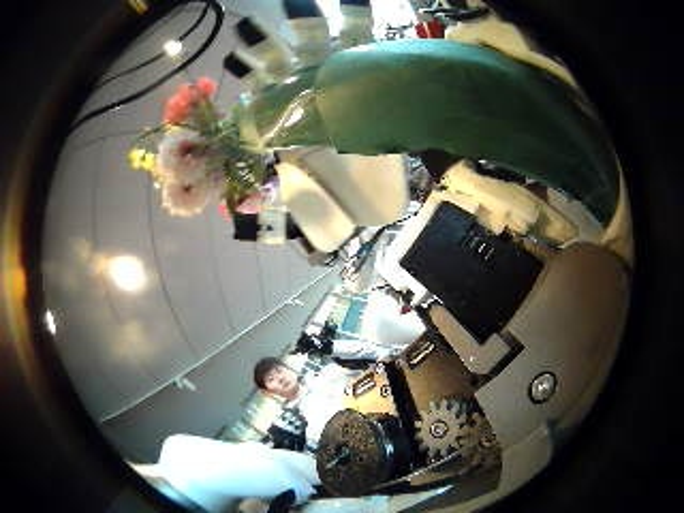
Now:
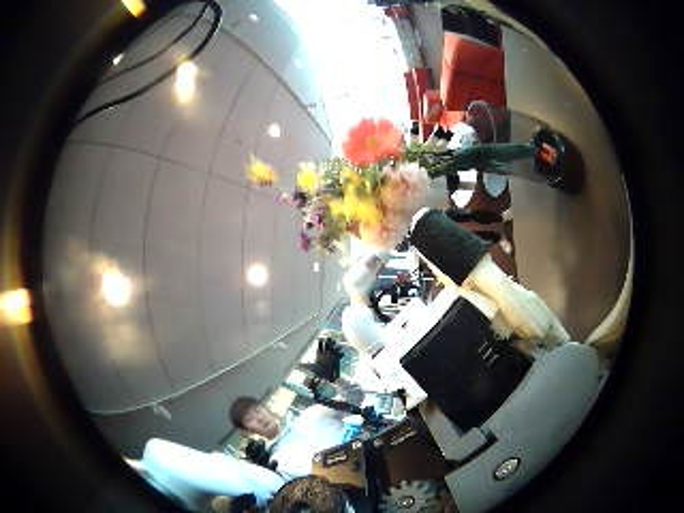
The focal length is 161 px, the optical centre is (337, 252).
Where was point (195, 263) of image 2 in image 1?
[205, 230]
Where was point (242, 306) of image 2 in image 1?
[257, 267]
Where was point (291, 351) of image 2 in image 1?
[307, 307]
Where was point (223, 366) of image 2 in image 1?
[243, 328]
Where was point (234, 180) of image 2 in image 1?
hidden
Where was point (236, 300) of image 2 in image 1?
[250, 262]
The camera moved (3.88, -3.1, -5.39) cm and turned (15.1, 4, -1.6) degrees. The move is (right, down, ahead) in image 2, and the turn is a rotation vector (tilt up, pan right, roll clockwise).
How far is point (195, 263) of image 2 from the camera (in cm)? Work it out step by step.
Match in image 1: (205, 230)
Lens distortion: too large to triangulate
Estimated depth ≈ 129.3 cm
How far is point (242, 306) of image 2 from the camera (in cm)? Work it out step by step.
Match in image 1: (257, 267)
Lens distortion: too large to triangulate
Estimated depth ≈ 189.1 cm
